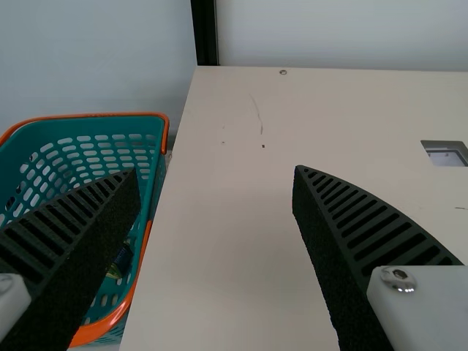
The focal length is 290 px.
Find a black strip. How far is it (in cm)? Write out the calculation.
Pixel: (210, 50)
Edges: (194, 33), (217, 32)
Apparent size = √((217 − 194)² + (33 − 32)²) = 23 px
True size ≈ 4.1 cm
Depth = focal length × true size ÷ apparent size = 290 × 4.1 ÷ 23 = 51.7 cm
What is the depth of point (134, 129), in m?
0.547
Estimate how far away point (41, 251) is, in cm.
7.9
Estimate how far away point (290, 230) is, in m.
0.318
